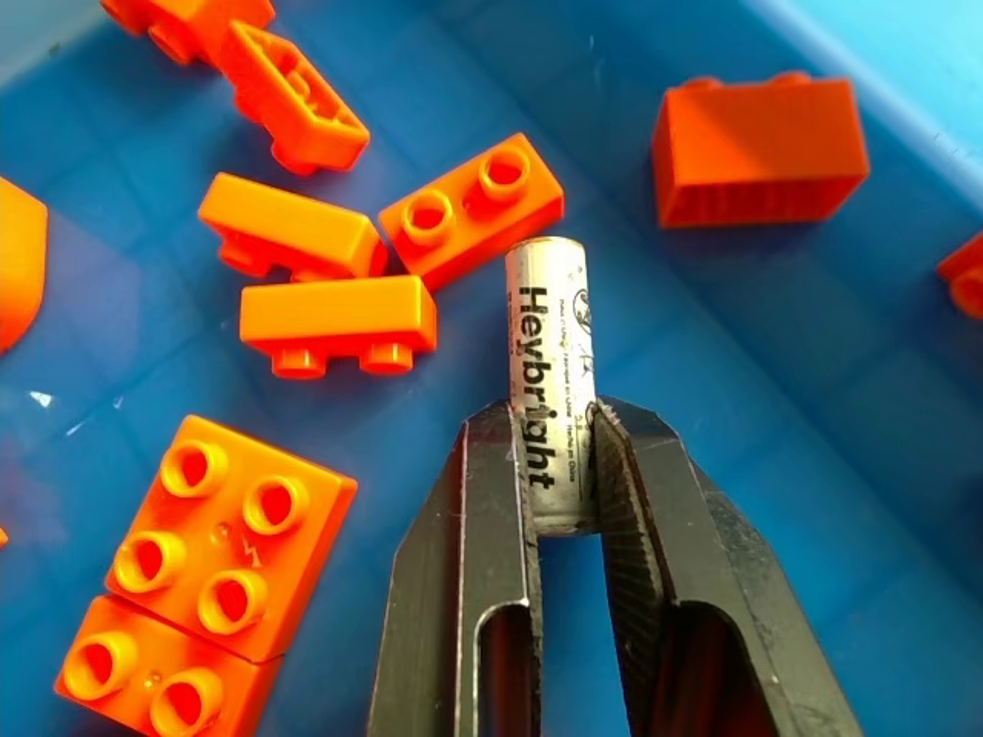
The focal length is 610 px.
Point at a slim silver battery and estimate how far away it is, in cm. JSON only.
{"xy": [553, 386], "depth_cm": 9.1}
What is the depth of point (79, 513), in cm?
10.8
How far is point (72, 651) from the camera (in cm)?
9.0
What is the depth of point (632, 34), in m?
0.12
